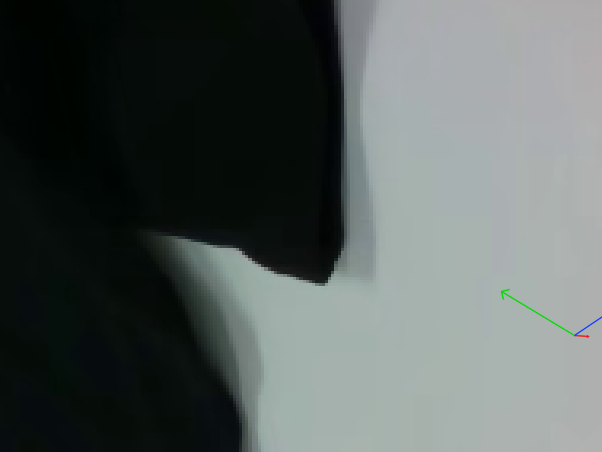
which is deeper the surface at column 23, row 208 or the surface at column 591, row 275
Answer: Looking at the surface at column 23, row 208 and the surface at column 591, row 275, the one further back is the surface at column 23, row 208.
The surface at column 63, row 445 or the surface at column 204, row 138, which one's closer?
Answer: In the depth comparison of the surface at column 204, row 138 and the surface at column 63, row 445, the closer one is the surface at column 204, row 138.
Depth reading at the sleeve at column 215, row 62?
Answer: The distance from the camera to the sleeve at column 215, row 62 is 10.0 inches.
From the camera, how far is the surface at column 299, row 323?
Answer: The camera sees the surface at column 299, row 323 at a depth of 11.9 inches.
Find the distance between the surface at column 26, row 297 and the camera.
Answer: Relative to the camera, the surface at column 26, row 297 sits at a depth of 13.8 inches.
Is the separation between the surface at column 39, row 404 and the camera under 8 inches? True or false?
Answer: False.
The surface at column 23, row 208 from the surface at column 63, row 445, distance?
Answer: Measured in 3D, the distance from the surface at column 23, row 208 to the surface at column 63, row 445 is 4.9 inches.
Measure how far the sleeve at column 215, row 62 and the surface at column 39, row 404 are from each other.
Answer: In the real scene, the sleeve at column 215, row 62 and the surface at column 39, row 404 are separated by 7.4 inches, point to point.
